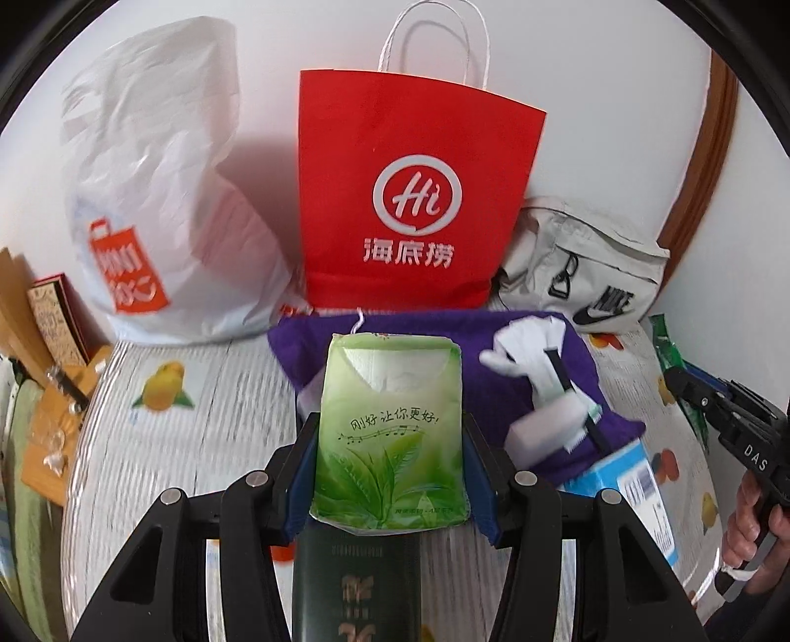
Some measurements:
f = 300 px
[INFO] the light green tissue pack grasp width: 0.051 m
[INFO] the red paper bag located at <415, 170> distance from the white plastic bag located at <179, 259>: 0.216 m
